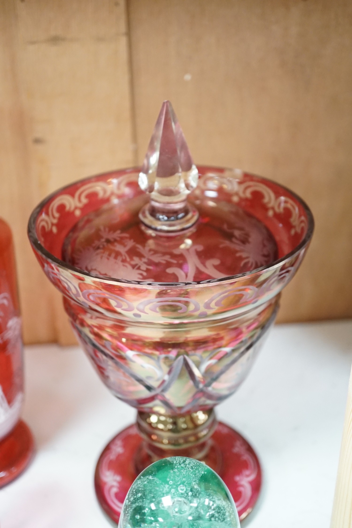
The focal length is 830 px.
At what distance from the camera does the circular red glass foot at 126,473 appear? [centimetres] About 56cm.
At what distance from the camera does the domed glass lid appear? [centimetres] About 48cm.
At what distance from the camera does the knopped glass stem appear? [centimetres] About 52cm.
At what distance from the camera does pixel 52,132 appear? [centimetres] About 60cm.
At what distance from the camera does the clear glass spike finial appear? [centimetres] About 47cm.
